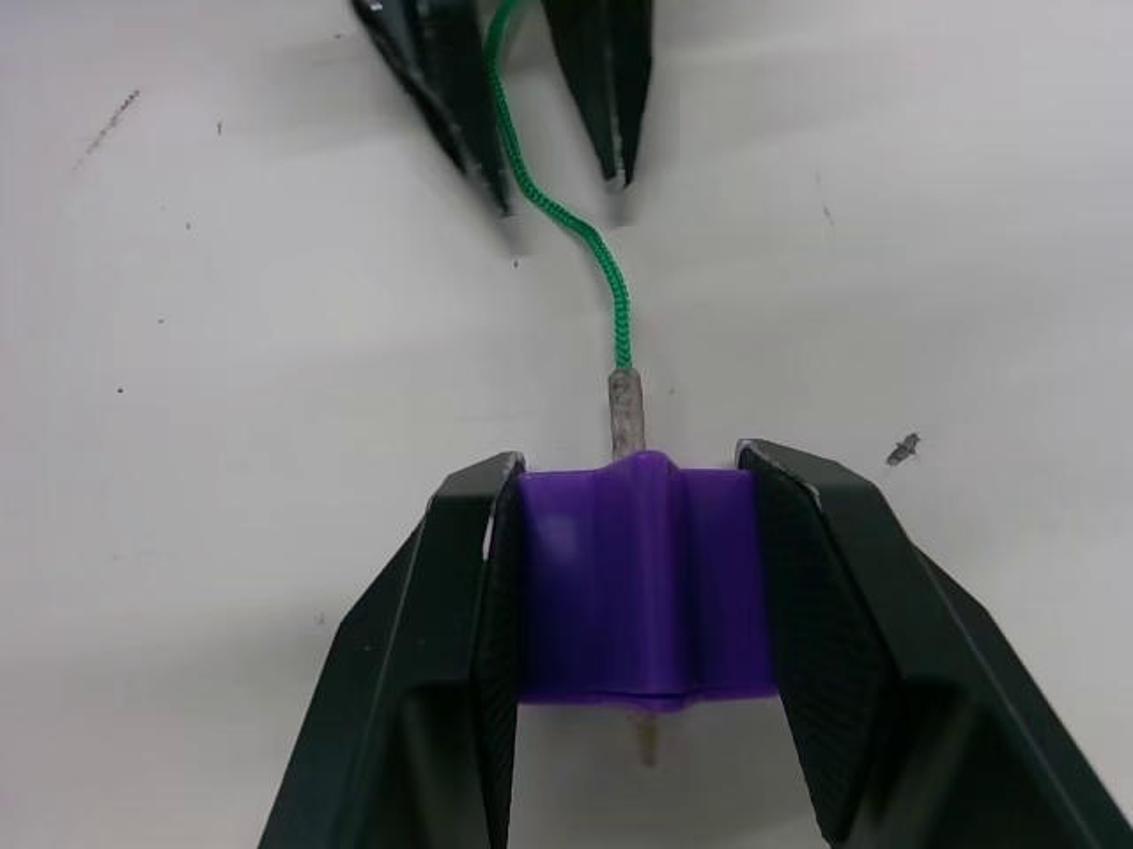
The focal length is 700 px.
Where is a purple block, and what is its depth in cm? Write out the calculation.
Position in the image: (643, 577)
Edges: (648, 451), (648, 711)
Apparent size = 711 - 451 = 260 px
Actual size ≈ 3.0 cm
Depth = focal length × actual size / apparent size = 700 × 3.0 / 260 = 8.1 cm
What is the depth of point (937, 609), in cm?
6.2
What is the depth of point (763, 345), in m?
0.11
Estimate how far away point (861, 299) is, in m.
0.12
